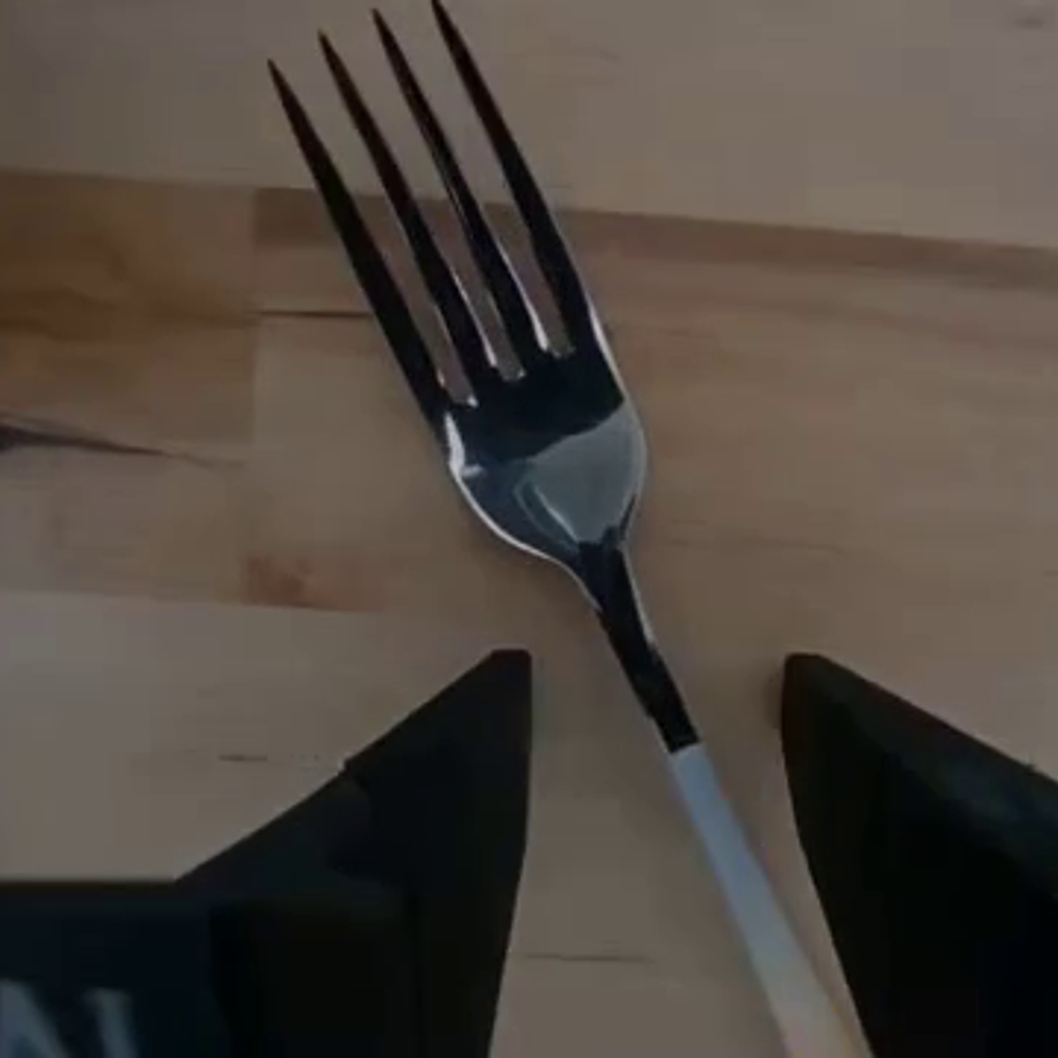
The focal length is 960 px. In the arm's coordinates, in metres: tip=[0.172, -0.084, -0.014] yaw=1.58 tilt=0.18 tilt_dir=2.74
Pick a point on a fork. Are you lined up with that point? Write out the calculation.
Fork: pixel (536, 436)
Where the gripper would land: (664, 695)
Gap right in the image ≈ -0.015 m
Gap up in the image ≈ 0.031 m
Image right, in the arm's axes = (cos(yaw), sin(yaw)) = (cos(1.58), sin(1.58)) = (-0.009, 1.000)
Image up, in the arm's axes = (-sin(yaw), cos(yaw)) = (-1.000, -0.009)
Move = gap right × image right + gap up × image up = -0.015 × (-0.009, 1.000) + 0.031 × (-1.000, -0.009) = (-0.031, -0.015) m
New position = tip + move = (0.172, -0.084) + (-0.031, -0.015) = (0.141, -0.099) m
Distance to move = √((-0.031)² + (-0.015)²) = 0.034 m
Lined up (within 0.02 m)? 0.034 ≥ 0.02, so no
